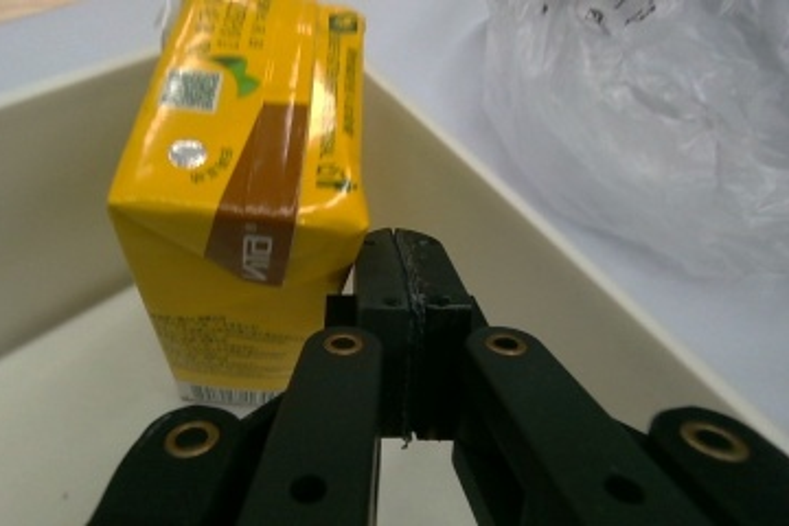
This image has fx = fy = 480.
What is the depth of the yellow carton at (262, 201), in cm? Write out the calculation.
Physical size ≈ 4.7 cm
Edge pixels: (110, 201), (364, 201)
Size in pixels = 364 - 110 = 254 px
Distance = focal length * physical size / size in pixels = 480 * 4.7 / 254 = 8.9 cm
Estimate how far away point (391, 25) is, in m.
0.29
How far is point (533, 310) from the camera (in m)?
0.13
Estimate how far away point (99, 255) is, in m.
0.16
